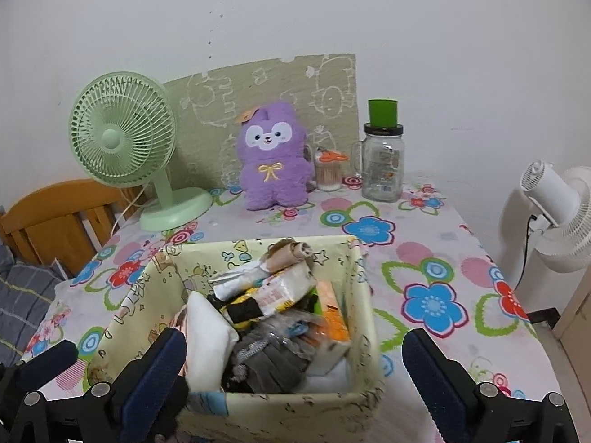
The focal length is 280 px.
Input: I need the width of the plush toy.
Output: Something like 12.3cm.
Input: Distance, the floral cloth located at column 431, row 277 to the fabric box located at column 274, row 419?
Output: Somewhere around 26.9cm.
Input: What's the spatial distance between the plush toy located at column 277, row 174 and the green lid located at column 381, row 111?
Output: Around 21.6cm.
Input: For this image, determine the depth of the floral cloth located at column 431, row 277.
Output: Approximately 31.7cm.
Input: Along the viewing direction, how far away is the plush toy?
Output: 48.2cm.
